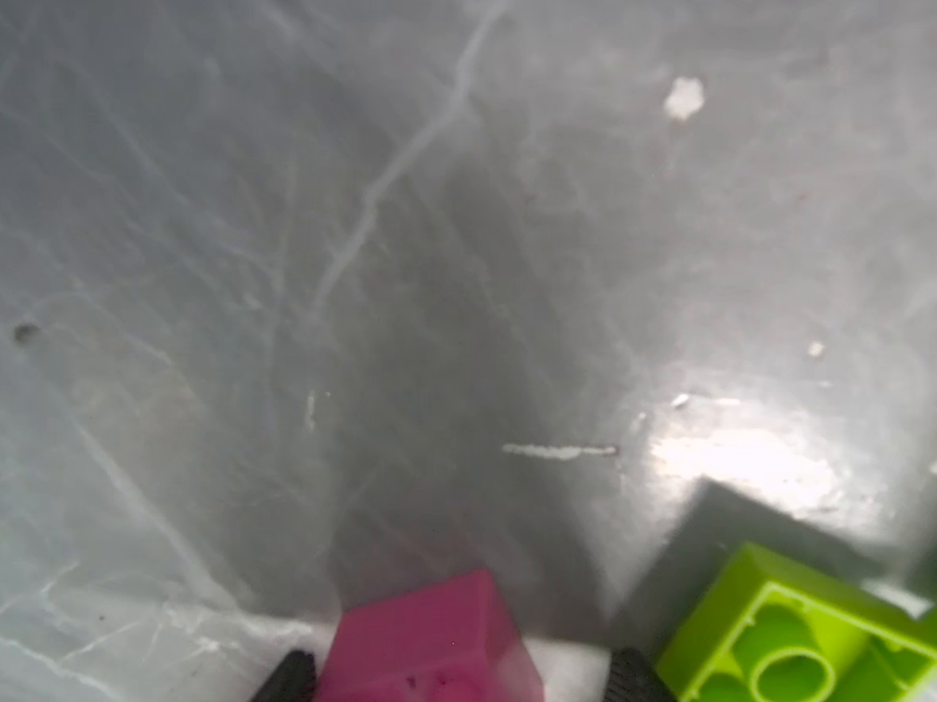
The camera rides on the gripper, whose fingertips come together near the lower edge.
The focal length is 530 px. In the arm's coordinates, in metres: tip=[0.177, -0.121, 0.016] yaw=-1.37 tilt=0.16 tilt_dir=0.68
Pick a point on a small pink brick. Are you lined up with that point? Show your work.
Small pink brick: at (426, 633)
Spot straight below the gripper: (465, 685)
Gap right in the image ≈ -0.007 m
Gap up in the image ≈ 0.013 m
Image right, in the arm's axes = (cos(yaw), sin(yaw)) = (cos(-1.37), sin(-1.37)) = (0.199, -0.980)
Image up, in the arm's axes = (-sin(yaw), cos(yaw)) = (0.980, 0.199)
Move = gap right · image right + gap up · image up = -0.007 · (0.199, -0.980) + 0.013 · (0.980, 0.199) = (0.011, 0.009) m
Target = tip + move = (0.177, -0.121) + (0.011, 0.009) = (0.188, -0.112) m
Distance to move = √(0.011² + 0.009²) = 0.014 m
Lined up (within 0.02 m)? 0.014 < 0.02, so yes
